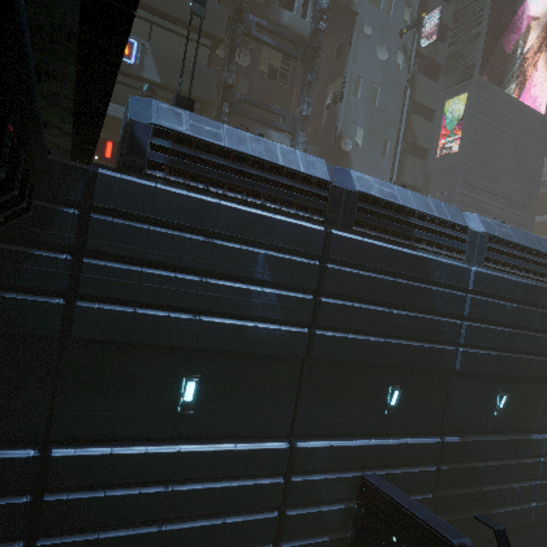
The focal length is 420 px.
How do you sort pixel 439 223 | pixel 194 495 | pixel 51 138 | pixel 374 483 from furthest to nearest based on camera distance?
pixel 439 223, pixel 374 483, pixel 194 495, pixel 51 138

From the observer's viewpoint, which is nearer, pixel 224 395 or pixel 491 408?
pixel 224 395

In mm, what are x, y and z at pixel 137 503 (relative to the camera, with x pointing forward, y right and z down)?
(9432, -3119, 5307)

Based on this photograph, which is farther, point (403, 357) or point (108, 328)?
point (403, 357)

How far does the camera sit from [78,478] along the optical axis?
29.1 feet

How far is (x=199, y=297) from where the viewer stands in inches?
392

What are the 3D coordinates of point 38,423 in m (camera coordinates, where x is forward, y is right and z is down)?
(8.72, -4.91, 3.17)

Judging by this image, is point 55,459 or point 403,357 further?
point 403,357

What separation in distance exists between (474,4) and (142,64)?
2591cm

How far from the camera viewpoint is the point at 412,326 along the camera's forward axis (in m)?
13.0

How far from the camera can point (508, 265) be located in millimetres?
16060

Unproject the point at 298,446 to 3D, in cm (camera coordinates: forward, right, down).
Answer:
(1131, 72, 480)

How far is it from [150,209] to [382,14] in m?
25.9

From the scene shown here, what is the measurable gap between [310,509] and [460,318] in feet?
26.2

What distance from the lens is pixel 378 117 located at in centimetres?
2792

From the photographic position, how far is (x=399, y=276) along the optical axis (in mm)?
12963

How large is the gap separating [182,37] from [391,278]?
1491cm

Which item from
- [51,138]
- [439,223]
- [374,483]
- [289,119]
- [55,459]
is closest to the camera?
[51,138]

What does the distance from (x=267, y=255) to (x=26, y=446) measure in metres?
6.77

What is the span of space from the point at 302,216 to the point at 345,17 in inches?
865

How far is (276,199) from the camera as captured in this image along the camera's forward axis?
11.4m

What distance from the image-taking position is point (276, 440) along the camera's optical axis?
11.3 m

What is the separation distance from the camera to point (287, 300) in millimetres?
10987
